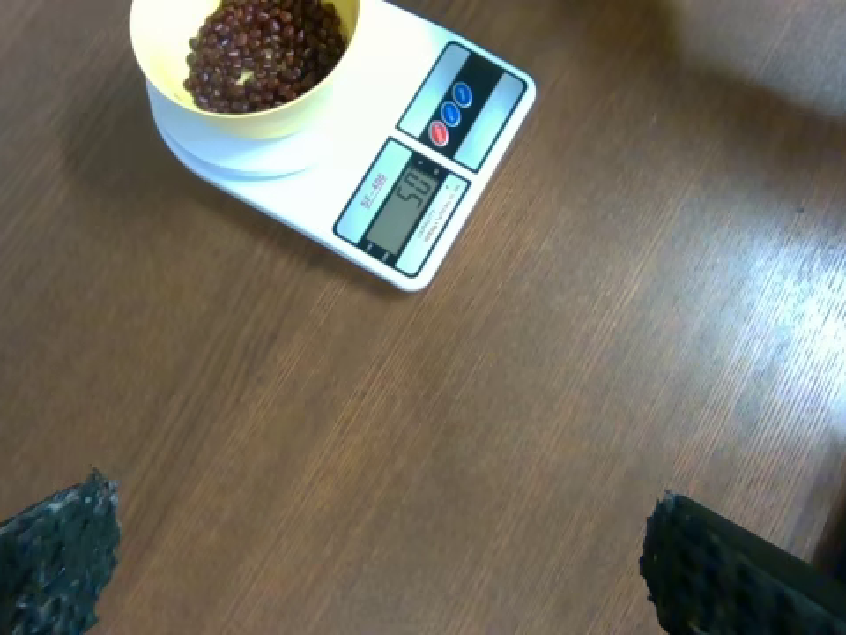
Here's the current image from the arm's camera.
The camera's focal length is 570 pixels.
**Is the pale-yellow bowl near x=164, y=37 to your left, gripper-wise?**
Yes.

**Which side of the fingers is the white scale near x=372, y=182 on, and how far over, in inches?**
Left 0.4 in.

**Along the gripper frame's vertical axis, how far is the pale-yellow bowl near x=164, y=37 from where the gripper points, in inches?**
Up 2.9 in.

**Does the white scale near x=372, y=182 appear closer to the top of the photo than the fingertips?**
Yes.

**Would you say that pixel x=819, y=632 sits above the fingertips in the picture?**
No.

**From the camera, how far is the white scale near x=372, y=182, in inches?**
13.0 in.

